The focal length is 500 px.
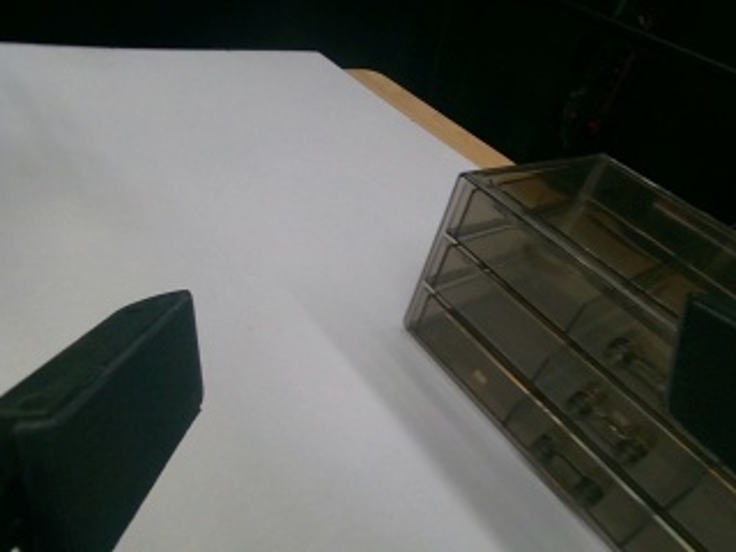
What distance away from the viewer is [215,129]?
435 mm

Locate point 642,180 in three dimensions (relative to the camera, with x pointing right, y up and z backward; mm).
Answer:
(161, 56, -286)

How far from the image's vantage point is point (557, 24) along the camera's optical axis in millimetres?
1479

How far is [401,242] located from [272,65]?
0.343 m

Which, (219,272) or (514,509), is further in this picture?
(219,272)

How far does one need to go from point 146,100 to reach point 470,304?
358 mm

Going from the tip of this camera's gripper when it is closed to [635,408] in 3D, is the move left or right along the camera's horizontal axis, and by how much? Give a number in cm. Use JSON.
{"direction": "right", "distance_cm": 9.3}

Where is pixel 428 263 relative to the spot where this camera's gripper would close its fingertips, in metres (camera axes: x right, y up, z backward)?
(0.020, 0.015, -0.156)

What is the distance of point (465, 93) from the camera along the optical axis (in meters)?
1.716

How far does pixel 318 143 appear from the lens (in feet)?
1.514

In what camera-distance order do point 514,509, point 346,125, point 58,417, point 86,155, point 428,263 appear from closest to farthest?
point 58,417 → point 514,509 → point 428,263 → point 86,155 → point 346,125

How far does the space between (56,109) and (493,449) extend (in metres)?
0.406

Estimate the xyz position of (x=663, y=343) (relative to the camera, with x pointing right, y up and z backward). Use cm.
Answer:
(11.0, -2.5, -18.1)

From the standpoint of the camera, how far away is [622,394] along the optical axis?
19.6 centimetres

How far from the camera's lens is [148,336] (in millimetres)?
74

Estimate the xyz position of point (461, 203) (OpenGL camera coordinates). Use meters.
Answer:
(0.045, 0.035, -0.241)

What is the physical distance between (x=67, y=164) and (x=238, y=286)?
0.162 metres

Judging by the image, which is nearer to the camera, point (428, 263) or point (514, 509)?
point (514, 509)

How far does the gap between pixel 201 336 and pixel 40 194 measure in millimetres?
154

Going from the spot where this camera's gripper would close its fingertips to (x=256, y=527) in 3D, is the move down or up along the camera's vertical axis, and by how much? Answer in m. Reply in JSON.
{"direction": "down", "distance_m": 0.089}

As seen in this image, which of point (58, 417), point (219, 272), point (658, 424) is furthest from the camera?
point (219, 272)

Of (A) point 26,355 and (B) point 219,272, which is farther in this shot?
(B) point 219,272

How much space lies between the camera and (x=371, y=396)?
10.02 inches

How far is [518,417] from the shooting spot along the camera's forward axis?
0.242 m

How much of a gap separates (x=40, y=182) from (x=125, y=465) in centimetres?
32.3

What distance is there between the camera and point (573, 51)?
150.4cm

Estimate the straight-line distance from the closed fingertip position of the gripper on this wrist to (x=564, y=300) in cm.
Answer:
12.0
